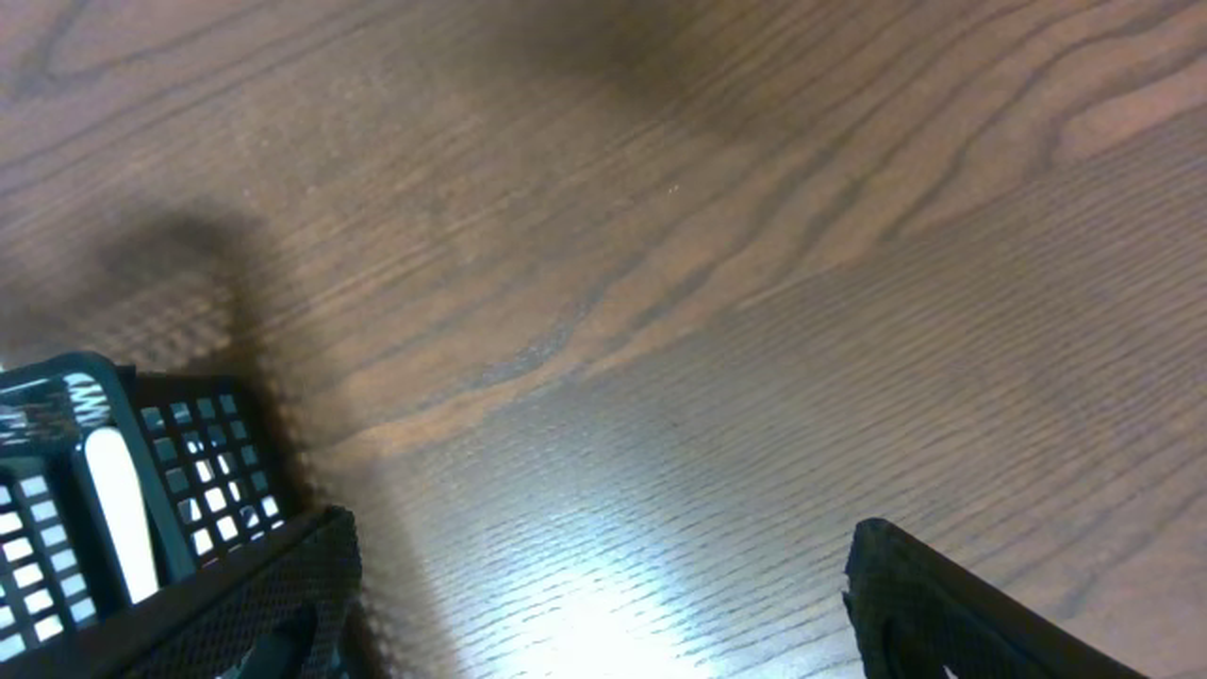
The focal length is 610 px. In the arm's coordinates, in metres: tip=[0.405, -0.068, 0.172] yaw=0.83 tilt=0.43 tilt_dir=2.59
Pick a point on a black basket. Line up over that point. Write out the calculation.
Black basket: pixel (219, 500)
Spot straight below the gripper: (635, 413)
Offset right in the image ~ -0.164 m
Offset up in the image ~ -0.031 m
Image right, in the arm's axes = (cos(yaw), sin(yaw)) = (cos(0.83), sin(0.83)) = (0.675, 0.738)
Image up, in the arm's axes = (-sin(yaw), cos(yaw)) = (-0.738, 0.675)
Move = offset right * image right + offset up * image up = -0.164 * (0.675, 0.738) + (-0.031) * (-0.738, 0.675) = (-0.088, -0.142) m
Goal = tip + move = (0.405, -0.068) + (-0.088, -0.142) = (0.317, -0.210) m
Distance to move = sqrt((-0.088)**2 + (-0.142)**2) = 0.167 m
Already lined up (within 0.02 m)? 0.167 >= 0.02, so no
